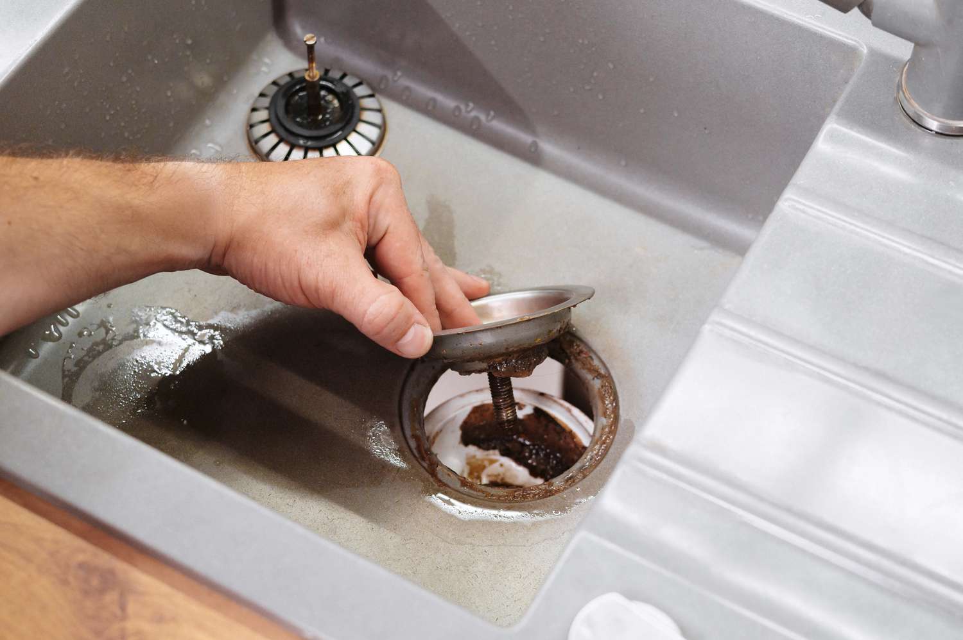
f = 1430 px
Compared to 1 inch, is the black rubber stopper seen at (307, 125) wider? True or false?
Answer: true
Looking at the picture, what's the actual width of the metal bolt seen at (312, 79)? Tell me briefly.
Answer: 0.3 inches or so.
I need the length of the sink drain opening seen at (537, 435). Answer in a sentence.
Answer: I'd say 4.7 inches.
